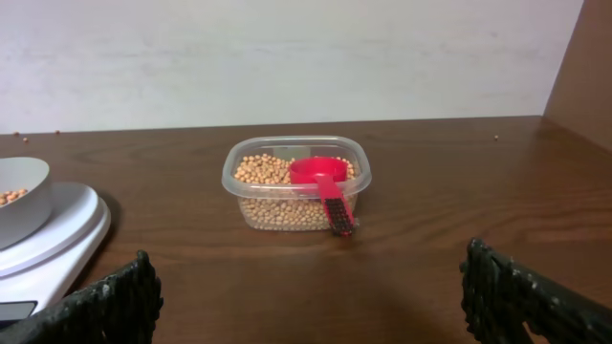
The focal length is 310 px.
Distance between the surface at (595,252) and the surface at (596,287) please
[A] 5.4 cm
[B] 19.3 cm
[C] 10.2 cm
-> [A] 5.4 cm
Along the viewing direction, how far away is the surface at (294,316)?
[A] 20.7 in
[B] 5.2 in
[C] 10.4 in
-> [C] 10.4 in
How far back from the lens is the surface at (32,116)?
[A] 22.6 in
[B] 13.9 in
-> [A] 22.6 in
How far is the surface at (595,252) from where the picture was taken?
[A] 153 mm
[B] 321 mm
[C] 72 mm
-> [B] 321 mm
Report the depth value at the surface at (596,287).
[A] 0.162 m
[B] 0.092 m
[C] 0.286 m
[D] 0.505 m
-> [C] 0.286 m
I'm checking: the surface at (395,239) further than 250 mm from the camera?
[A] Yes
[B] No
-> [A] Yes
